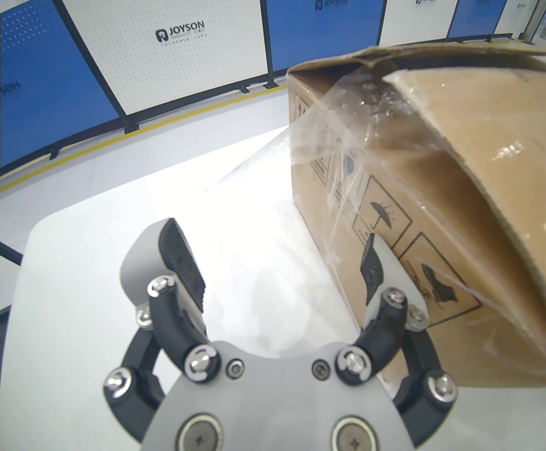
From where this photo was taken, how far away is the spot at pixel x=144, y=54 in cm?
The spot at pixel x=144, y=54 sits about 157.7 centimeters away.

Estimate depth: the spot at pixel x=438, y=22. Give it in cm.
I'd estimate 243.5 centimeters.

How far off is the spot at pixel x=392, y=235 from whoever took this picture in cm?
It's roughly 10.6 centimeters from the lens.

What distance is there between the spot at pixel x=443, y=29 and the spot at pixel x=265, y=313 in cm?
About 437.0 centimeters, straight-line.

